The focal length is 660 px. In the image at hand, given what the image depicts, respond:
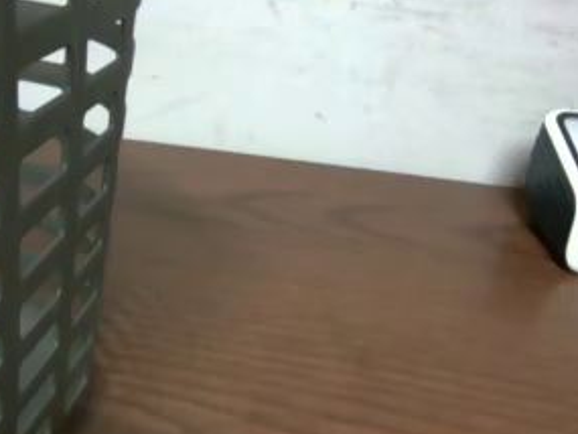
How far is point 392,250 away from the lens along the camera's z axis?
1.643 feet

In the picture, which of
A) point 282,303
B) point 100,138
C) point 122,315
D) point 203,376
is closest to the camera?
point 100,138

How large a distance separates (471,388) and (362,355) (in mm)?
63

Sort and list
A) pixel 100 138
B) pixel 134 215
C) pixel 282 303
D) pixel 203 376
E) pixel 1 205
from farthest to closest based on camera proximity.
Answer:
pixel 134 215 > pixel 282 303 > pixel 203 376 > pixel 100 138 > pixel 1 205

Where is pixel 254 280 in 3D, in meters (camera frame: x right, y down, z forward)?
(-0.024, 0.043, 0.437)

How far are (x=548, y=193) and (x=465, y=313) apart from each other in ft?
0.486

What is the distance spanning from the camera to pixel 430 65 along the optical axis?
0.585 metres

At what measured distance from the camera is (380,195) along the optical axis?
1.910 ft

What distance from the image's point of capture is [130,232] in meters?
0.469

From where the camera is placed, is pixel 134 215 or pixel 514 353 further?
pixel 134 215

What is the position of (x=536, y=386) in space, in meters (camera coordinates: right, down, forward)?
(0.142, 0.098, 0.386)

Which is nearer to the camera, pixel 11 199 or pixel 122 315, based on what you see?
pixel 11 199

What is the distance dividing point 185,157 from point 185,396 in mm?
306

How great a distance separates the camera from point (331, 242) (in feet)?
1.630

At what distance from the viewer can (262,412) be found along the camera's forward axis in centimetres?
33.2

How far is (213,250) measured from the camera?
0.463 metres

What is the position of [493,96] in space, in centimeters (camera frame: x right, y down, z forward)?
(17.6, -10.3, 59.6)

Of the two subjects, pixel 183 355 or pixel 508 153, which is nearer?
pixel 183 355

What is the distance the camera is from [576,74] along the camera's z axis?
584mm

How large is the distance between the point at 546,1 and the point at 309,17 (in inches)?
7.49

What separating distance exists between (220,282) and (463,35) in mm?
307

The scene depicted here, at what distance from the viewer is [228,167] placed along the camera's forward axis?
1.933 feet

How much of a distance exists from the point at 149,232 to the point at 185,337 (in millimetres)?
122
